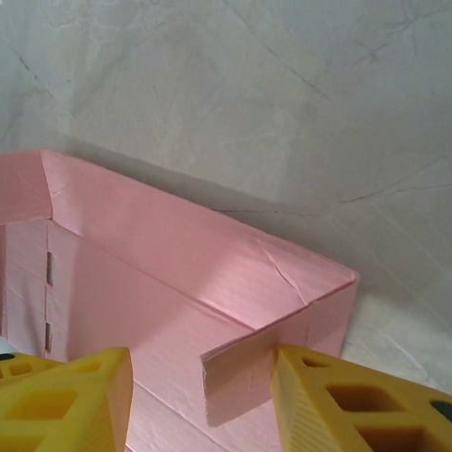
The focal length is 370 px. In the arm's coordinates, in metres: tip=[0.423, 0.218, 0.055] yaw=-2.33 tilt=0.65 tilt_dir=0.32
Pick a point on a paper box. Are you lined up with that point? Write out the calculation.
Paper box: pixel (57, 254)
Where the gripper would land if lowered straight down: (266, 312)
Error right in the image: about -0.118 m
Error up in the image: about 0.005 m
Image right, in the arm's axes = (cos(yaw), sin(yaw)) = (cos(-2.33), sin(-2.33)) = (-0.688, -0.725)
Image up, in the arm's axes = (-sin(yaw), cos(yaw)) = (0.725, -0.688)
Move = error right * image right + error up * image up = -0.118 * (-0.688, -0.725) + 0.005 * (0.725, -0.688) = (0.085, 0.082) m
New position = tip + move = (0.423, 0.218) + (0.085, 0.082) = (0.508, 0.300) m
Length of the move = sqrt(0.085^2 + 0.082^2) = 0.118 m
Lined up (within 0.02 m)? 0.118 >= 0.02, so no
